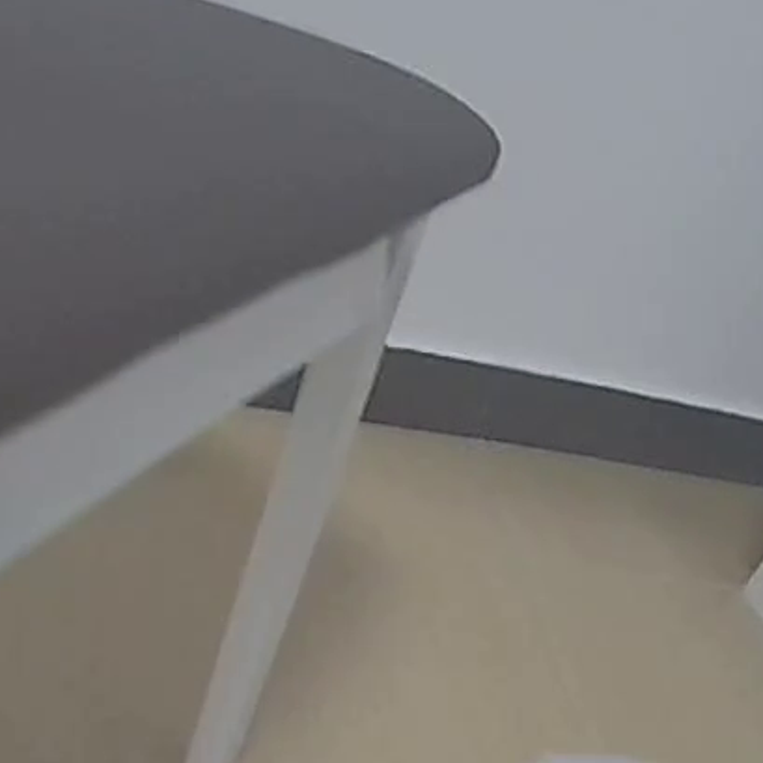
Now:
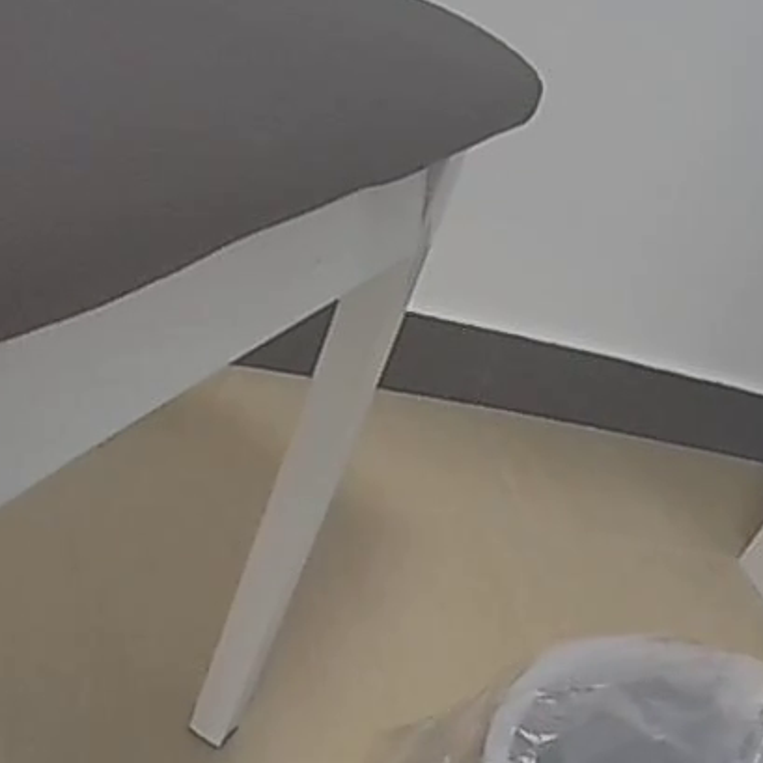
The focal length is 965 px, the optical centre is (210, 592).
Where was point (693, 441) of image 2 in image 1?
[693, 468]
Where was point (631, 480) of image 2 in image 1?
[631, 510]
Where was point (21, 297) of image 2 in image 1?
out of view
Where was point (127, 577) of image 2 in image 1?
[121, 624]
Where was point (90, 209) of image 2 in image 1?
out of view
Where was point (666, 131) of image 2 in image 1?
[656, 161]
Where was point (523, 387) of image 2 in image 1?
[520, 419]
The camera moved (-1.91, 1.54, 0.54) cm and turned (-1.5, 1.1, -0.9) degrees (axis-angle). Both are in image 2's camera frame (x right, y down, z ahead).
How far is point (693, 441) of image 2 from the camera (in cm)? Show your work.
Match in image 1: (693, 468)
Lens distortion: too large to triangulate
Estimated depth ~ 109.6 cm
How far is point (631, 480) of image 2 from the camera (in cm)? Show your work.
Match in image 1: (631, 510)
Lens distortion: too large to triangulate
Estimated depth ~ 101.2 cm
